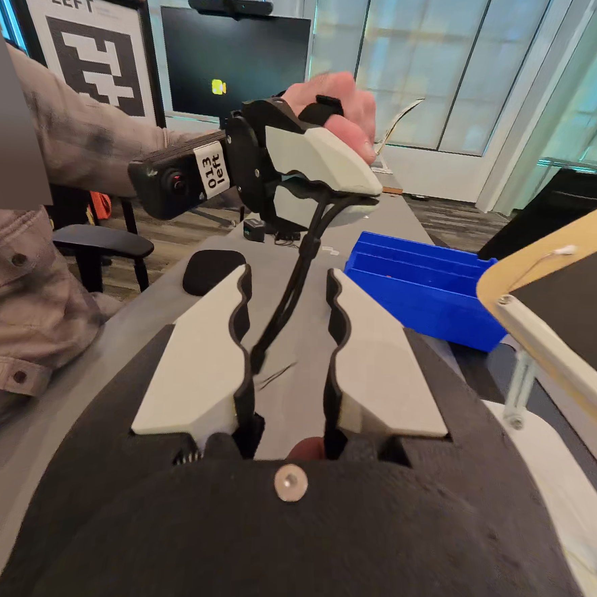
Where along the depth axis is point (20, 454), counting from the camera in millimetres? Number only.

263

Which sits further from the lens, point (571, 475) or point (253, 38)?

point (253, 38)

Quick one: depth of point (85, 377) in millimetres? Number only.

343

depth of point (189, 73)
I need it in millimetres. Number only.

3149

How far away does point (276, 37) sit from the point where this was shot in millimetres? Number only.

2876

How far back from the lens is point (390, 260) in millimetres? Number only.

643

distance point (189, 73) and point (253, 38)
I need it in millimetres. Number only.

854

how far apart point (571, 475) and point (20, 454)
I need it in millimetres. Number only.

588

